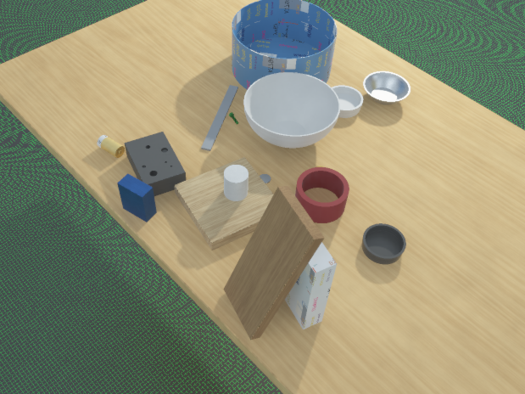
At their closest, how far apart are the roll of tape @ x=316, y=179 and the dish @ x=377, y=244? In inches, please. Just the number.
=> 2.2
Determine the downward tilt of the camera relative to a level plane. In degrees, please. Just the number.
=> 50
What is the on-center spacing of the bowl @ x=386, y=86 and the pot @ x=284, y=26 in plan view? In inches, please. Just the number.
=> 9.6
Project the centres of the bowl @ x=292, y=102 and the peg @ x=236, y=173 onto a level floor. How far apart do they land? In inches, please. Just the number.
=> 8.3
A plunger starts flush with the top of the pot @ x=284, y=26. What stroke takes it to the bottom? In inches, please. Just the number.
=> 4.1
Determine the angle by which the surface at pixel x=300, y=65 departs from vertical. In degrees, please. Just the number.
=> 0
